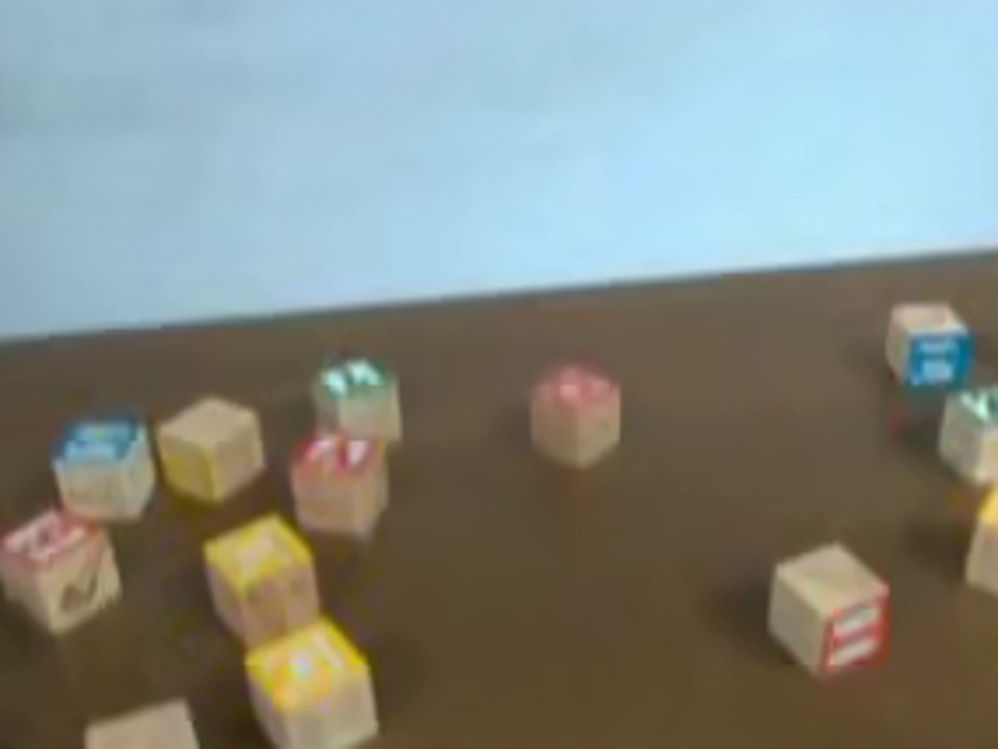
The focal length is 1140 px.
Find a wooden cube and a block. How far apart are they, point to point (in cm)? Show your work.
Wooden cube: at (208, 439), depth ≈ 48.1 cm
Block: at (831, 596), depth ≈ 39.9 cm
Offset across the image ≈ 25.3 cm
Depth offset = 48.1 − 39.9 = 8.2 cm
Straight-line distance = √(offset across the image² + depth offset²) = √(25.3² + 8.2²) = 26.6 cm
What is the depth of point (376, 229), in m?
0.63
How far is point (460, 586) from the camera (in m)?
0.45
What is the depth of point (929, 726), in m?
0.39
